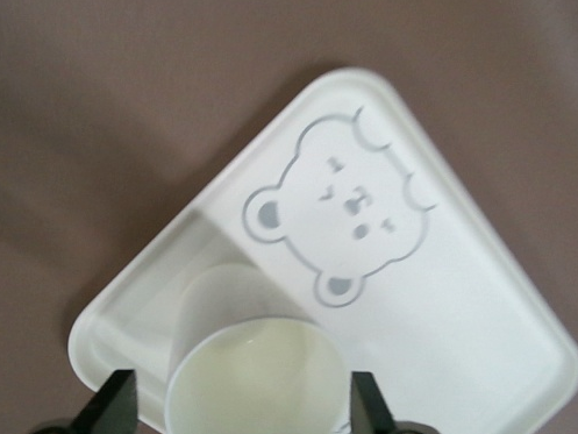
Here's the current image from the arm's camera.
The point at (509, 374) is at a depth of 32.8 centimeters.
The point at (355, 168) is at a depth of 25.1 centimeters.
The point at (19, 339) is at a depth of 22.7 centimeters.
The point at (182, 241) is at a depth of 23.4 centimeters.
